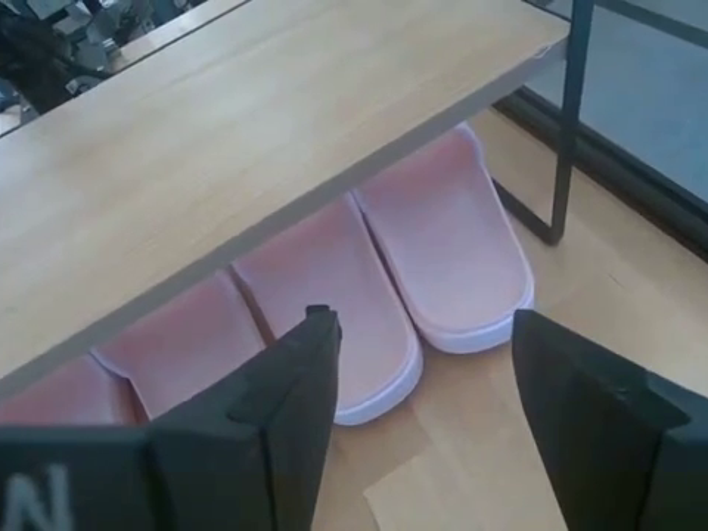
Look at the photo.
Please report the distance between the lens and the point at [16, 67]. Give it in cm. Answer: 51.3 cm.
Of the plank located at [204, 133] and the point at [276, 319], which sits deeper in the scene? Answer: The point at [276, 319].
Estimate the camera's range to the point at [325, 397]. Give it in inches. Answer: 3.8 in.
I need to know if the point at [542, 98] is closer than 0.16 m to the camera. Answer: Nope.
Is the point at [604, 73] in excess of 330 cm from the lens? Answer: Nope.
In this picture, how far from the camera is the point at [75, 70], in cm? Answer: 56.6 cm.
